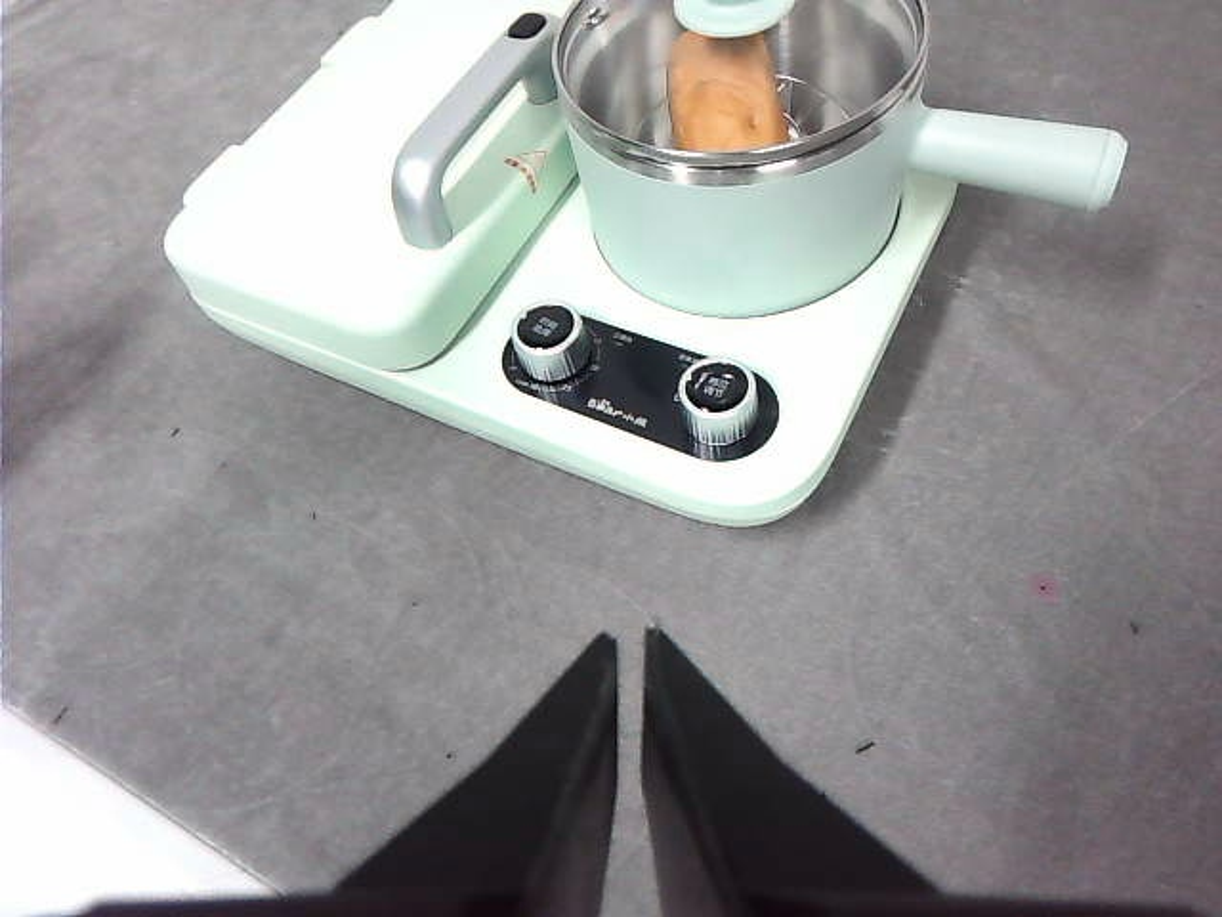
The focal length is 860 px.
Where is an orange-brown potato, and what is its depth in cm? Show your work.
Location: (722, 77)
Edge pixels: (669, 91), (776, 91)
Size in the image = 776 - 669 = 107 px
Actual size: about 4.6 cm
Depth = focal length * actual size / size in the image = 860 * 4.6 / 107 = 37.0 cm
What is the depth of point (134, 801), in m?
0.38
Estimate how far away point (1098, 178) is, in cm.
33.7
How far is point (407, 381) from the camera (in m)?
0.41
